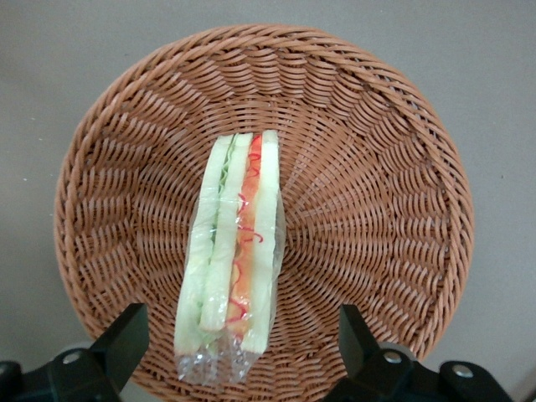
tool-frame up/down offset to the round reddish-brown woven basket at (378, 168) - 6.5 centimetres up
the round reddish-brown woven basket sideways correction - 9.7 centimetres to the right
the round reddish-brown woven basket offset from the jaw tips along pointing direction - 10.3 centimetres
